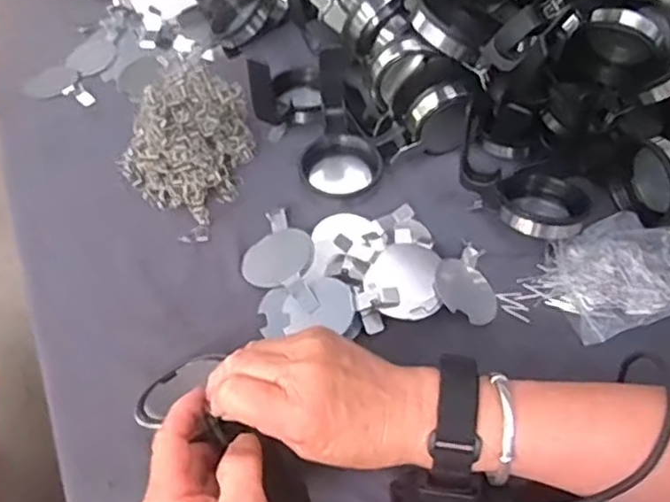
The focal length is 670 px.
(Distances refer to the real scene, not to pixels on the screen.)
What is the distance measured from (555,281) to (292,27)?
1.315ft

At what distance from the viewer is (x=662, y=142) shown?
511 millimetres

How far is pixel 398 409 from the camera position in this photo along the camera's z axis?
1.186 ft

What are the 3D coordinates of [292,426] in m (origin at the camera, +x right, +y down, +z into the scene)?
(-0.021, 0.089, 0.336)

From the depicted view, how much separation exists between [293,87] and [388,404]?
0.398 metres

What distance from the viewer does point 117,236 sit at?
0.552 metres

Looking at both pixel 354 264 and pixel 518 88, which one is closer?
pixel 354 264

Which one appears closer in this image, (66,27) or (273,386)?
(273,386)

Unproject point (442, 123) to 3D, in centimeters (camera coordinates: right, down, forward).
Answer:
(9.3, -11.0, 57.7)

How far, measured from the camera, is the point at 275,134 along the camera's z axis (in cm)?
62.9

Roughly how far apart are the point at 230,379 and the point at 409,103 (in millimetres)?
323

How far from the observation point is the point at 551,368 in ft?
1.520

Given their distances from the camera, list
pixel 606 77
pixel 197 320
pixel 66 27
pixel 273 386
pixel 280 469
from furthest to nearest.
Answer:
pixel 66 27 > pixel 606 77 > pixel 197 320 > pixel 280 469 > pixel 273 386

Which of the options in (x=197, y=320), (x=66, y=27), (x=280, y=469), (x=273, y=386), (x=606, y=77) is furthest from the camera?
(x=66, y=27)

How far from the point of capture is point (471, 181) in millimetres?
543

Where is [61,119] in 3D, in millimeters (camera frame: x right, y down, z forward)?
(-265, -127, 647)

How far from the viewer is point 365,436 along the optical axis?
350mm

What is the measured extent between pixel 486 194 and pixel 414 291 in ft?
0.382

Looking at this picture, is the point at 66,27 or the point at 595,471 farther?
the point at 66,27

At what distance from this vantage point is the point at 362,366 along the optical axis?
1.204 ft

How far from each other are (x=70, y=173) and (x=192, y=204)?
0.409ft

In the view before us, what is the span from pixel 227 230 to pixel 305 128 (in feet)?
0.449

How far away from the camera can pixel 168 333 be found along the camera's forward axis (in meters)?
0.495
